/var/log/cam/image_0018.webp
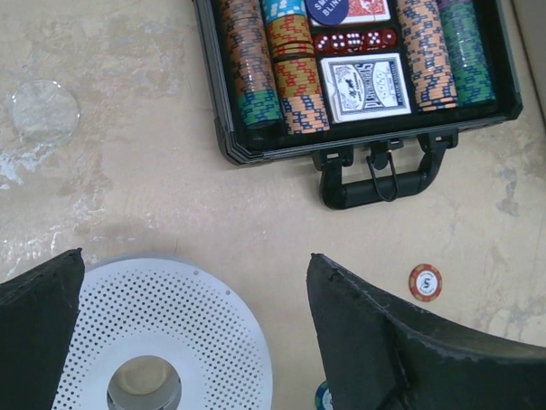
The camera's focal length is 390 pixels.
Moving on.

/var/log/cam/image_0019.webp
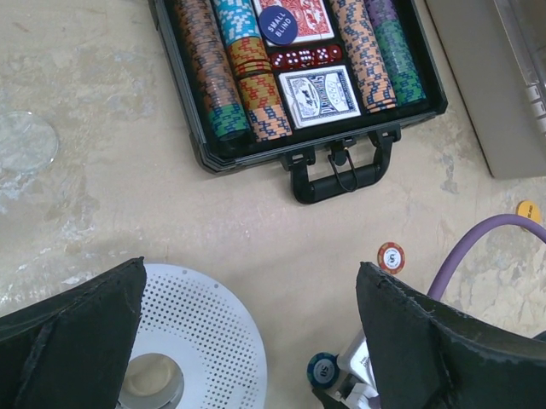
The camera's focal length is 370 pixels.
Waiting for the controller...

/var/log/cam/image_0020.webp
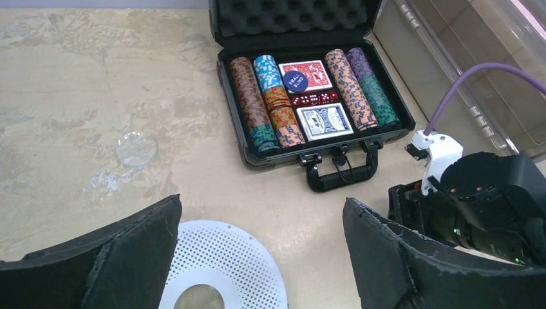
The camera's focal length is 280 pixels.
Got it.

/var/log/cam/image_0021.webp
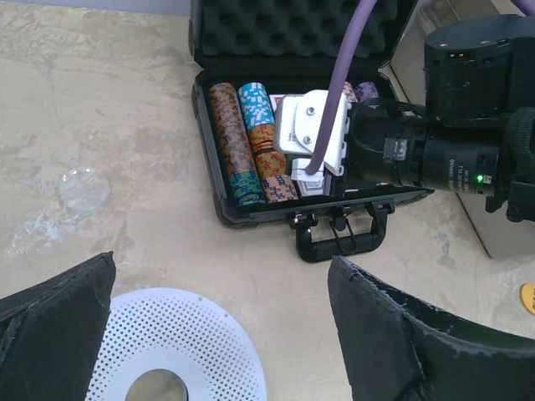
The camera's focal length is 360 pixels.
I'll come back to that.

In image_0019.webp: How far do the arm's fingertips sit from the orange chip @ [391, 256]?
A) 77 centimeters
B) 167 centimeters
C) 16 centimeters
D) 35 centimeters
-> D)
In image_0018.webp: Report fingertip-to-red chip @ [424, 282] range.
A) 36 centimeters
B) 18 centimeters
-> A)
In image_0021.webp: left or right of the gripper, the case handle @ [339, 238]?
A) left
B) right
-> B)
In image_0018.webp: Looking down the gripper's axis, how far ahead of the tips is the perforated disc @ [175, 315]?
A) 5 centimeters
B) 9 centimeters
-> A)
